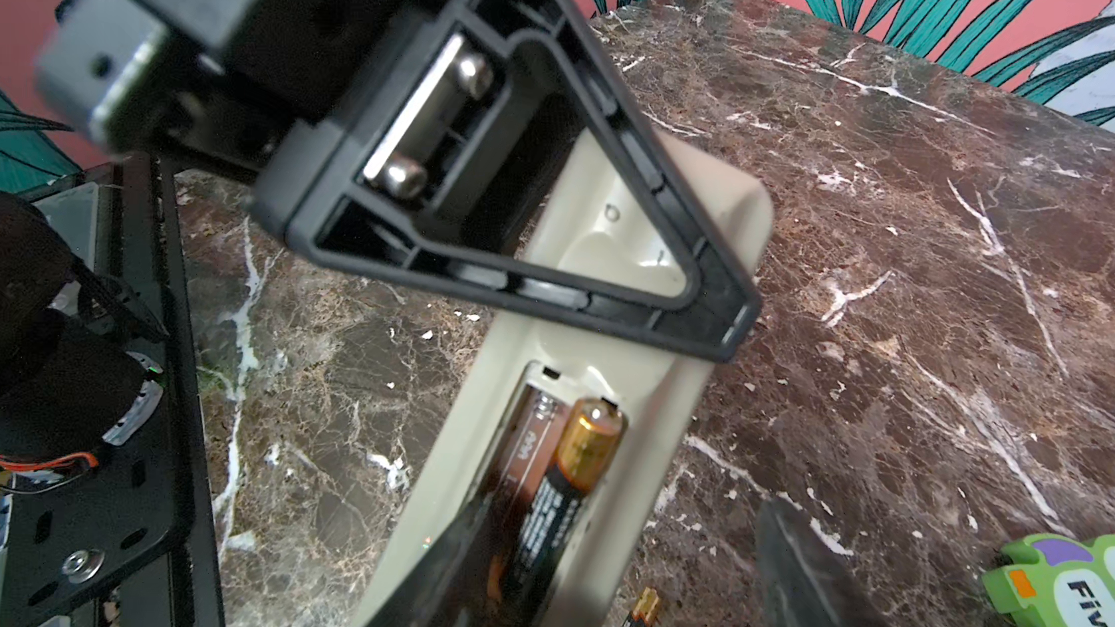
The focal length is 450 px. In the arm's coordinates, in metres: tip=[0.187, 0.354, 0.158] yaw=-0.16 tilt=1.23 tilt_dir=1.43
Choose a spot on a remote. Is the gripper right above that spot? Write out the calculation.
Remote: pixel (439, 460)
Spot straight below the gripper: (618, 522)
Offset right in the picture ≈ -0.038 m
Offset up in the picture ≈ 0.010 m
Picture right, in the arm's axes = (cos(yaw), sin(yaw)) = (cos(-0.16), sin(-0.16)) = (0.987, -0.159)
Picture up, in the arm's axes = (-sin(yaw), cos(yaw)) = (0.159, 0.987)
Move = offset right * picture right + offset up * picture up = -0.038 * (0.987, -0.159) + 0.010 * (0.159, 0.987) = (-0.036, 0.016) m
New position = tip + move = (0.187, 0.354) + (-0.036, 0.016) = (0.151, 0.370) m
Distance to move = sqrt((-0.036)^2 + 0.016^2) = 0.039 m
Lined up (within 0.02 m)? 0.039 >= 0.02, so no
